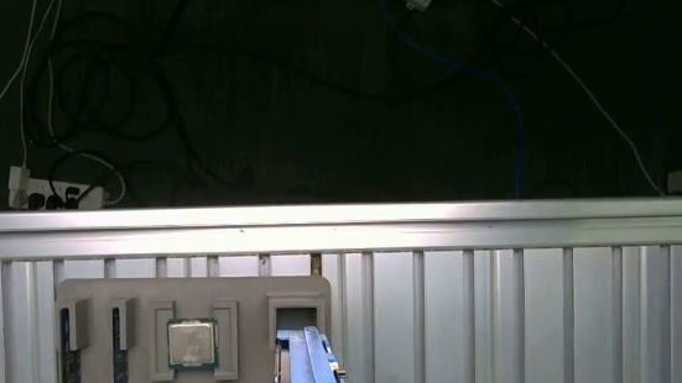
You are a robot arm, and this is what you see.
* **the processor chip real width:** 0.035m
* **sensor-to-processor chip distance:** 0.361m
